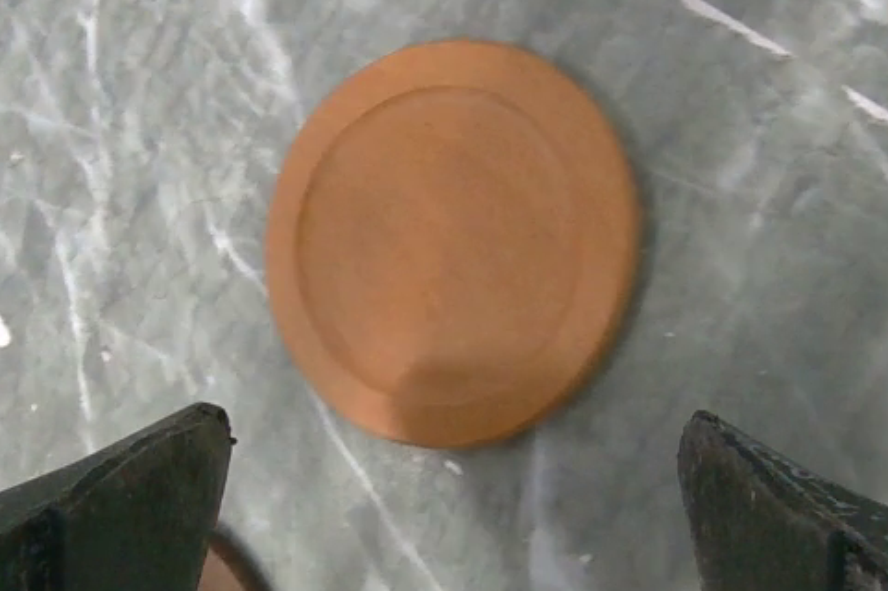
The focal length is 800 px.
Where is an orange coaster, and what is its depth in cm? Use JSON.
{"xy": [453, 220], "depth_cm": 17.5}
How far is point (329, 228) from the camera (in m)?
0.187
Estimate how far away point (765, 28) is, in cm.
15.7
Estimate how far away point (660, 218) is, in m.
0.164
